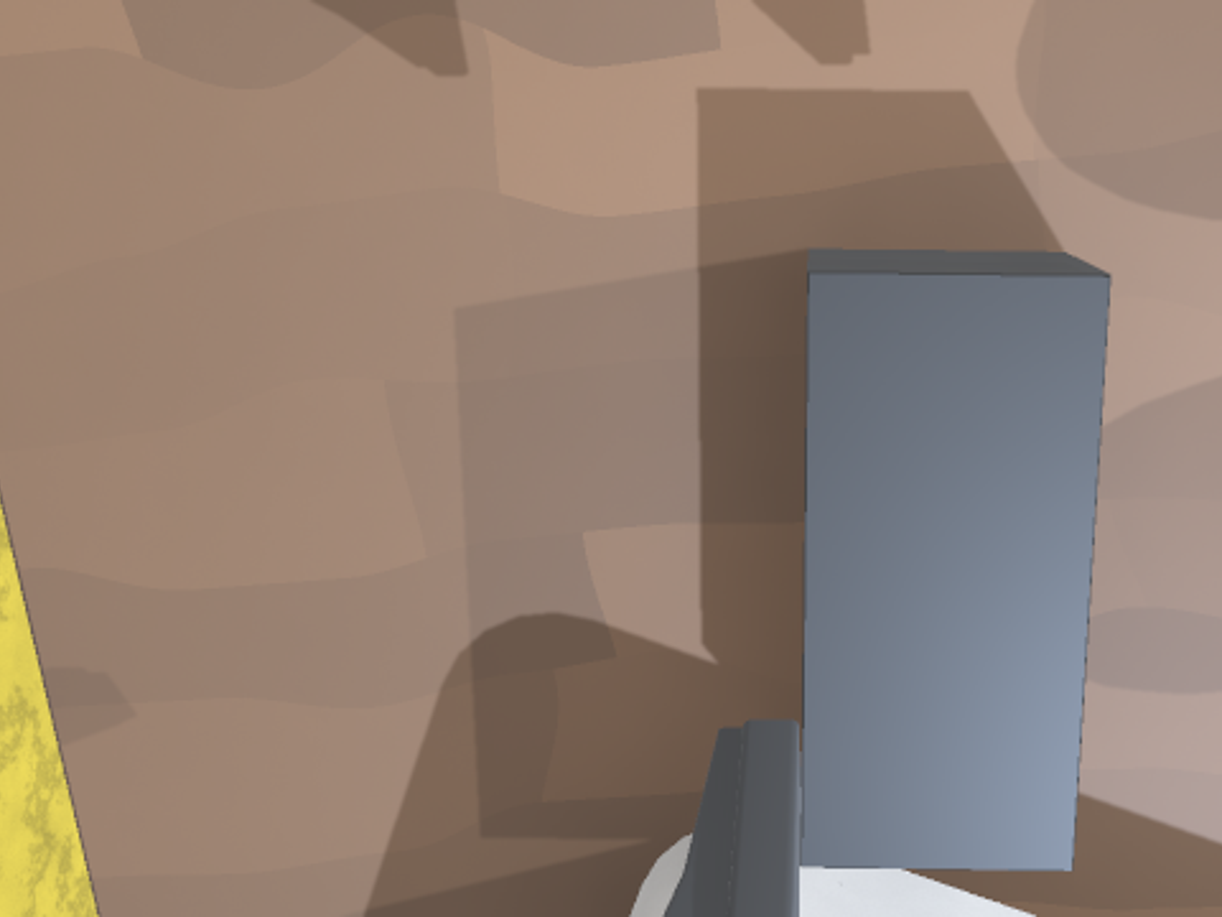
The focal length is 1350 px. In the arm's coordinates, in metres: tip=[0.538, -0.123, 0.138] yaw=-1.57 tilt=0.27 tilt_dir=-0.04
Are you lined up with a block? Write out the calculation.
Block: pixel (948, 554)
Spot straight below the gripper: (981, 545)
Gap right in the picture ~ -0.006 m
Gap up in the picture ~ -0.001 m
Picture right, in the arm's axes = (cos(yaw), sin(yaw)) = (cos(-1.57), sin(-1.57)) = (0.001, -1.000)
Picture up, in the arm's axes = (-sin(yaw), cos(yaw)) = (1.000, 0.001)
Move = gap right * picture right + gap up * picture up = -0.006 * (0.001, -1.000) + (-0.001) * (1.000, 0.001) = (-0.001, 0.006) m
Target = tip + move = (0.538, -0.123) + (-0.001, 0.006) = (0.537, -0.117) m
Distance to move = sqrt((-0.001)**2 + 0.006**2) = 0.006 m
Lined up (within 0.02 m)? 0.006 < 0.02, so yes
